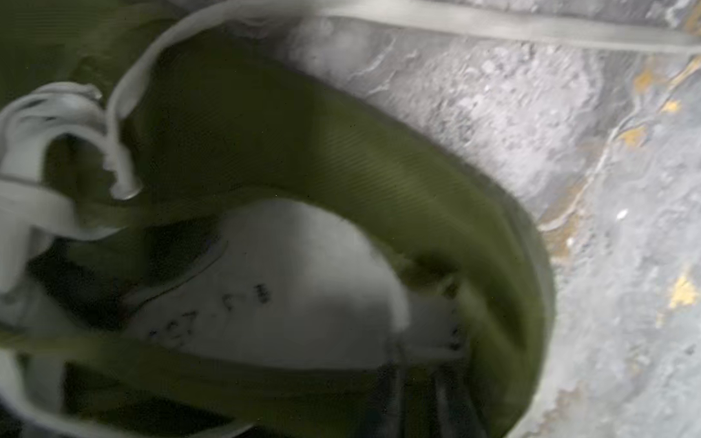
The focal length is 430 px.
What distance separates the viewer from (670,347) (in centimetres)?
12.4

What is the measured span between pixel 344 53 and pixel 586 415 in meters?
0.137

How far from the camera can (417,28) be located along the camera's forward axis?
0.426 ft

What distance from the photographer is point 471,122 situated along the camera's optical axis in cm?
13.0

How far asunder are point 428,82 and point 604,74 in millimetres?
52

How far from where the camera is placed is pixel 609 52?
108 millimetres

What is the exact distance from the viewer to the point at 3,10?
147 mm

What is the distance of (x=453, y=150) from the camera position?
0.135 meters

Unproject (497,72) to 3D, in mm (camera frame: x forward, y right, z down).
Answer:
(123, 45, -42)

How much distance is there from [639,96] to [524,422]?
0.351 feet

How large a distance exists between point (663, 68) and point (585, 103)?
22 mm

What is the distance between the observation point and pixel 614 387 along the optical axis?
135mm

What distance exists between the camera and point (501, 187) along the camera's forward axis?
0.132 metres

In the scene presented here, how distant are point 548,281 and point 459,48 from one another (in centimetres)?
7.3

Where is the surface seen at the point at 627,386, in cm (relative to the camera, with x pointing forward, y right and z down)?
(13.3, 8.7, 4.9)

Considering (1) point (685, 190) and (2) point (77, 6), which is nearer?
(1) point (685, 190)

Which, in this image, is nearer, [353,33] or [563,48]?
[563,48]

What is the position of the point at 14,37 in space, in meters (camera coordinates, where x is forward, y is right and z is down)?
(0.148, -0.103, -0.055)

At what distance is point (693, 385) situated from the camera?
125 mm

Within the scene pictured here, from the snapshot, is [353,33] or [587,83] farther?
[353,33]
